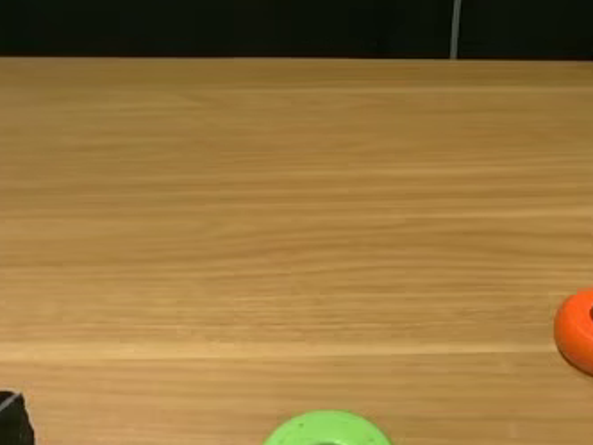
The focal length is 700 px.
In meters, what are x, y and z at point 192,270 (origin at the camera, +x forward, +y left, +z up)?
(0.363, 0.052, -0.024)

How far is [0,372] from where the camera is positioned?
1.015ft

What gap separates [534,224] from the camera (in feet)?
1.278

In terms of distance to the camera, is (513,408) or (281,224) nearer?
(513,408)

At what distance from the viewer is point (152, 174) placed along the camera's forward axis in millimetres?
445

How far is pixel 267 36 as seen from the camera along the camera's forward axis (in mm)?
694

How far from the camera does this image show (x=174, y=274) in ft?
1.186

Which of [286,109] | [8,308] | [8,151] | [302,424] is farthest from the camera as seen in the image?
[286,109]

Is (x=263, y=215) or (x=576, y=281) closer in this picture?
(x=576, y=281)

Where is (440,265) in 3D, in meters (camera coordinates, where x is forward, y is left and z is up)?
(0.361, -0.075, -0.022)

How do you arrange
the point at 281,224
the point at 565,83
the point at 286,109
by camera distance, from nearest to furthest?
the point at 281,224 → the point at 286,109 → the point at 565,83

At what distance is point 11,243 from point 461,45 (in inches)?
18.82

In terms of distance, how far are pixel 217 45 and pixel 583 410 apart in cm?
52.9

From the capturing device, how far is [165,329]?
328mm

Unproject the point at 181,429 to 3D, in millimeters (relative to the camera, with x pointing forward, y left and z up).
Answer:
(281, 44, -80)

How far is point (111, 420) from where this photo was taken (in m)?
0.286

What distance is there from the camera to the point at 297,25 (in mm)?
687

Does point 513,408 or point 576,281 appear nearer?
point 513,408

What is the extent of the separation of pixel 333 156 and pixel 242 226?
9.4 centimetres

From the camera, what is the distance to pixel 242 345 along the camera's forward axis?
317mm

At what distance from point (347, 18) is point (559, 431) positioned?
502 mm

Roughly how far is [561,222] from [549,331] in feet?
0.313

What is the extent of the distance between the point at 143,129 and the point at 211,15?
0.235 meters
